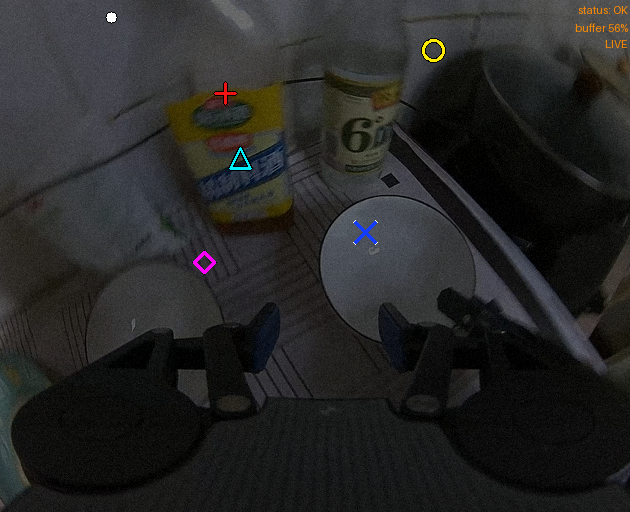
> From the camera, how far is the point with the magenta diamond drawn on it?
Approximately 28.8 cm.
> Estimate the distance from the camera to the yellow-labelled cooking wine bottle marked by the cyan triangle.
Approximately 20.5 cm.
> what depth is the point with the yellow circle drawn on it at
Approximately 30.1 cm.
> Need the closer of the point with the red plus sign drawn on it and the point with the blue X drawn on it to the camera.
The point with the red plus sign drawn on it.
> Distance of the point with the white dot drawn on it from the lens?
Approximately 13.1 cm.
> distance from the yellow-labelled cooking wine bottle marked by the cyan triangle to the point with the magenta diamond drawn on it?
Approximately 12.2 cm.
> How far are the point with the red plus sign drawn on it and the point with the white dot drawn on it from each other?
Approximately 10.4 cm.
